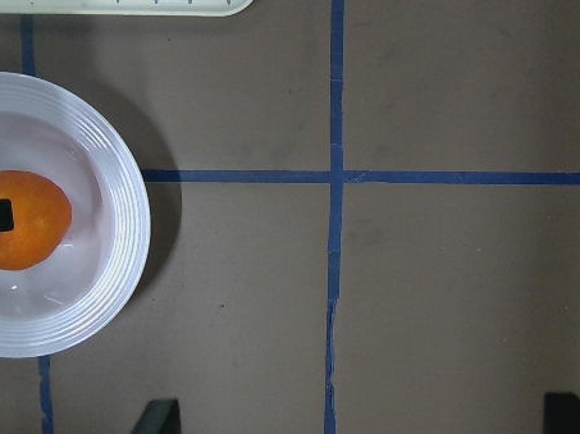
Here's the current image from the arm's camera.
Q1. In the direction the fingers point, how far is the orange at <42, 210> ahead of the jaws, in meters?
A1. 0.274

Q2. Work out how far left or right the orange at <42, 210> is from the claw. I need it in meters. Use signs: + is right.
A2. -0.209

